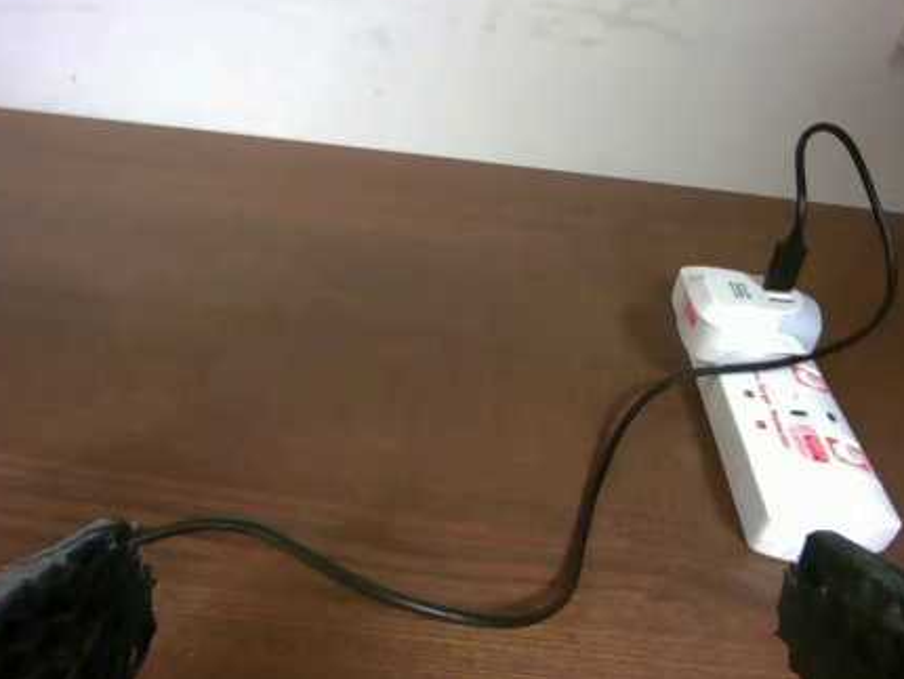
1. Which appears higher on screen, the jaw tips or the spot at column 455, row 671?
The jaw tips
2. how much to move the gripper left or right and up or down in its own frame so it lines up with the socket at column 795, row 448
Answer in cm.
14.9 centimetres right; 11.9 centimetres down
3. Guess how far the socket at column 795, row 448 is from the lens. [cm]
Roughly 31.6 centimetres
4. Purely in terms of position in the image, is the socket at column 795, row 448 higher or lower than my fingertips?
Higher
